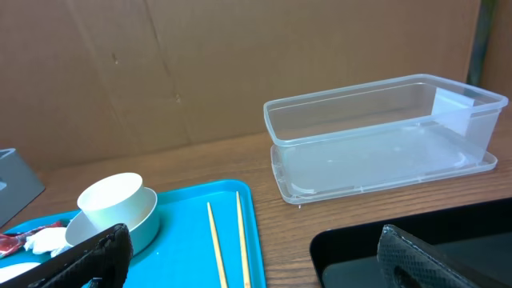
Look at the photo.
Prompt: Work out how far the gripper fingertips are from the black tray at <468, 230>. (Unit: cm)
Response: 29.9 cm

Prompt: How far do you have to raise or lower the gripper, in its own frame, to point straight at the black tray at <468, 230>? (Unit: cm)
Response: 12.9 cm down

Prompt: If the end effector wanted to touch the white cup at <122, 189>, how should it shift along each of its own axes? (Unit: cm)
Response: 18.0 cm left; 13.1 cm down; 21.9 cm forward

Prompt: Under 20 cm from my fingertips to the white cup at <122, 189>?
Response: No

